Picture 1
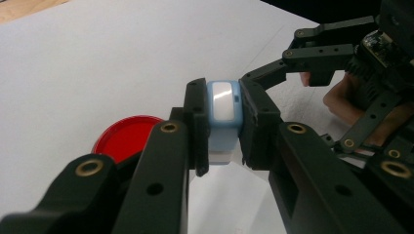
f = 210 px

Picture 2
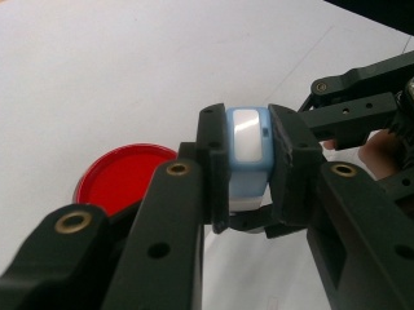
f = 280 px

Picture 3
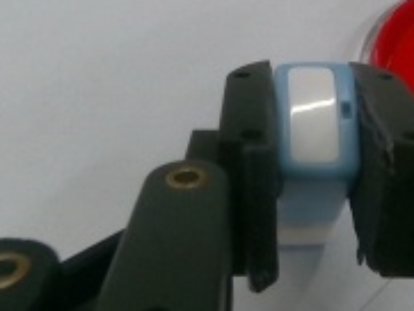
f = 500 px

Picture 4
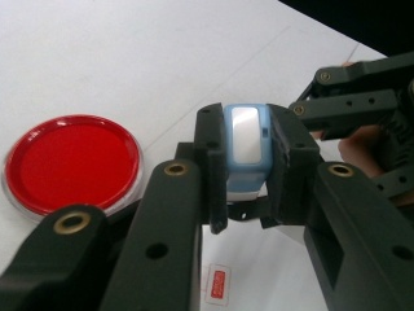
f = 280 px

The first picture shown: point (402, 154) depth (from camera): 12.5 cm
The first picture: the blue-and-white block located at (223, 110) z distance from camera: 10.3 cm
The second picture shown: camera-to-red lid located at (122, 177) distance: 18.8 cm
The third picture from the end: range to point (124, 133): 22.6 cm
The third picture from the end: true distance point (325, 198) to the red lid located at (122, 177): 14.5 cm
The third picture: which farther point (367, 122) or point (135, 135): point (135, 135)
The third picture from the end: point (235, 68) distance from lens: 28.6 cm
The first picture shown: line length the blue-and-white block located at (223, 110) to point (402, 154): 11.4 cm
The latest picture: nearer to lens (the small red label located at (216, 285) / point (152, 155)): the small red label located at (216, 285)
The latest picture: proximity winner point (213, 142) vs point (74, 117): point (213, 142)
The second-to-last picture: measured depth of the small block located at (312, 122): 9.8 cm
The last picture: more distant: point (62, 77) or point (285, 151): point (62, 77)
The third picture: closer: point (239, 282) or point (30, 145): point (239, 282)
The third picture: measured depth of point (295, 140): 9.7 cm
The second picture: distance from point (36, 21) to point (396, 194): 35.5 cm
